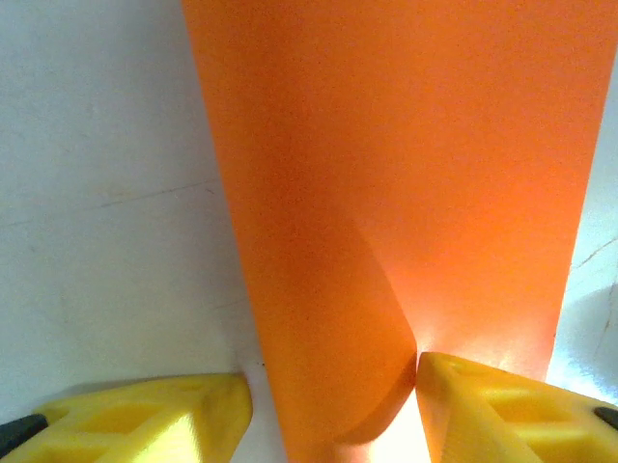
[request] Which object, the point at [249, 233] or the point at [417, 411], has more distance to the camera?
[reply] the point at [417, 411]
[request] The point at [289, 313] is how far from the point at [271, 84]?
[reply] 4.5cm
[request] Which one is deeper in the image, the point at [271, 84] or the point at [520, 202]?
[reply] the point at [520, 202]
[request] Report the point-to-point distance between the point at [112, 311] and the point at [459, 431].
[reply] 6.8cm
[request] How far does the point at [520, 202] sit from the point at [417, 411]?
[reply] 6.2cm
